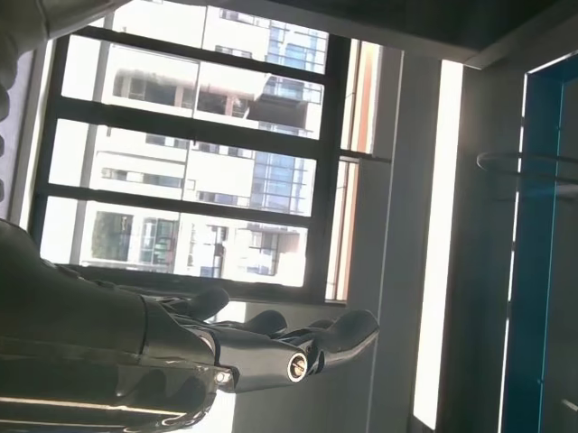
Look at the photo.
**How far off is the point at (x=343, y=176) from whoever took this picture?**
approximately 3.26 m

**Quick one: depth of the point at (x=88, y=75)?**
approximately 3.00 m

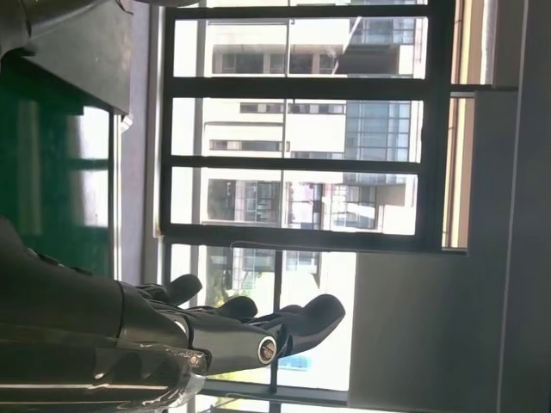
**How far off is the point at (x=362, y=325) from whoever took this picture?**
approximately 2.94 m

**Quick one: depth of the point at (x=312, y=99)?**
approximately 3.07 m

